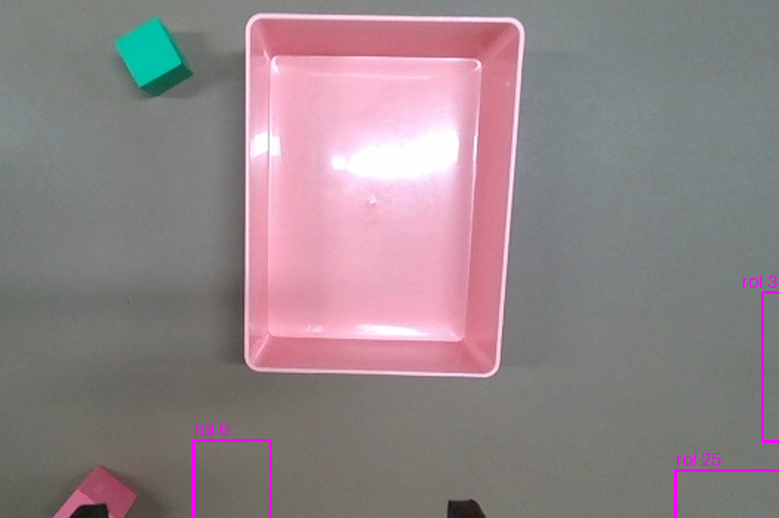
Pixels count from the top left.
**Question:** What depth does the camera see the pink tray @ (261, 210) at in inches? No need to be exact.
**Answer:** Roughly 23in.

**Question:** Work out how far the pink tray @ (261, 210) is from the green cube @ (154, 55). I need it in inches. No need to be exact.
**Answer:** roughly 7in

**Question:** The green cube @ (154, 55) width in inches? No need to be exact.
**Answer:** The green cube @ (154, 55): about 2in.

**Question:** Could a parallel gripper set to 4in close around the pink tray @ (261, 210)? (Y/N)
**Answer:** N

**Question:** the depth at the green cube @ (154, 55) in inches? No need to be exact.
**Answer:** It's roughly 21in from the lens.

